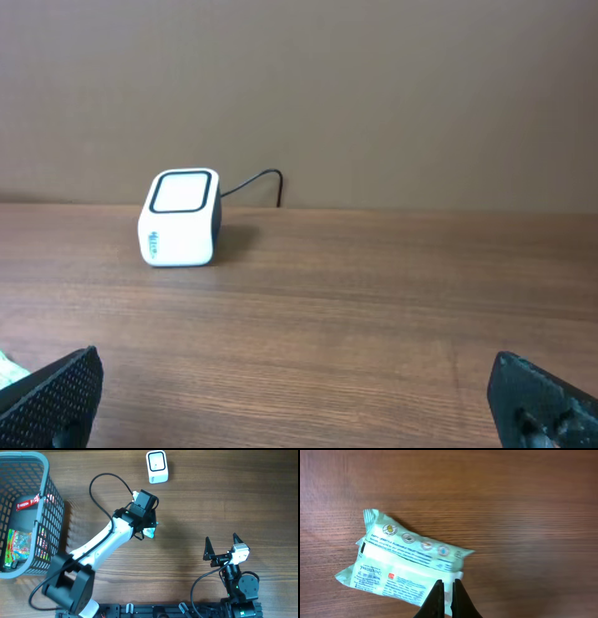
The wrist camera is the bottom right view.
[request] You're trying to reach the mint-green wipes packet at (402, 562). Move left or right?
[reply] left
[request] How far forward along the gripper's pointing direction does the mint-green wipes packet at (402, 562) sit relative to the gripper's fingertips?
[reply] about 2 in
